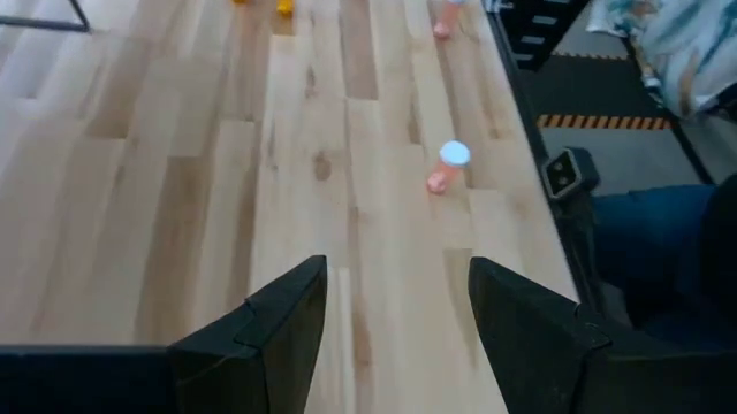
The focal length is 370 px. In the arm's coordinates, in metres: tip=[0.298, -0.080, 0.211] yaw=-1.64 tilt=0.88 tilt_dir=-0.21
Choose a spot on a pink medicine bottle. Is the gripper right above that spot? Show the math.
Pink medicine bottle: pixel (454, 160)
Where the gripper would land: (338, 369)
Gap right in the image ~ 0.097 m
Gap up in the image ~ 0.177 m
Image right, in the arm's axes = (cos(yaw), sin(yaw)) = (cos(-1.64), sin(-1.64)) = (-0.069, -0.998)
Image up, in the arm's axes = (-sin(yaw), cos(yaw)) = (0.998, -0.069)
Move = gap right * image right + gap up * image up = 0.097 * (-0.069, -0.998) + 0.177 * (0.998, -0.069) = (0.170, -0.109) m
Goal = tip + move = (0.298, -0.080) + (0.170, -0.109) = (0.468, -0.189) m
Distance to move = sqrt(0.170**2 + (-0.109)**2) = 0.202 m
Lined up (within 0.02 m)? 0.202 >= 0.02, so no
